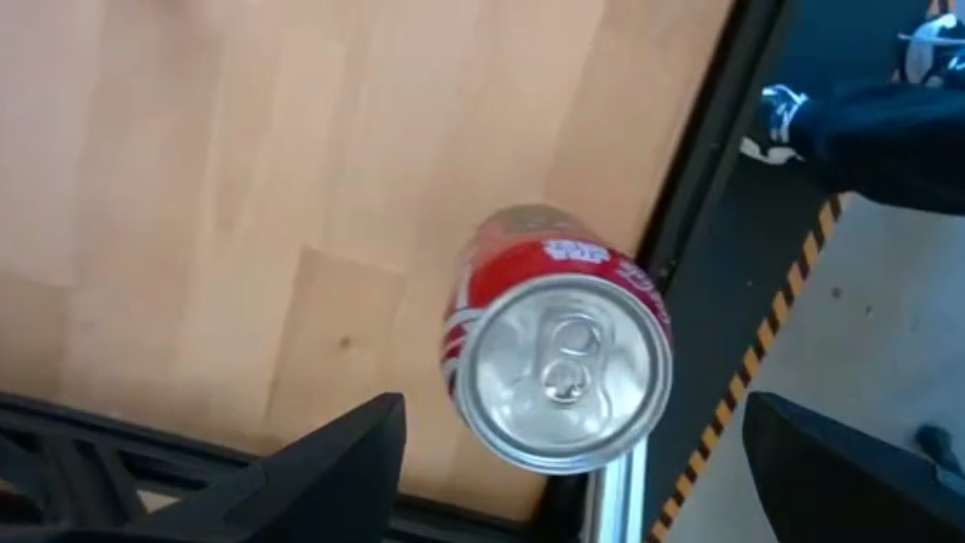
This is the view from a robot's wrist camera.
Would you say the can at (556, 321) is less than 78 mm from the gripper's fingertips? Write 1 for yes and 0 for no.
1
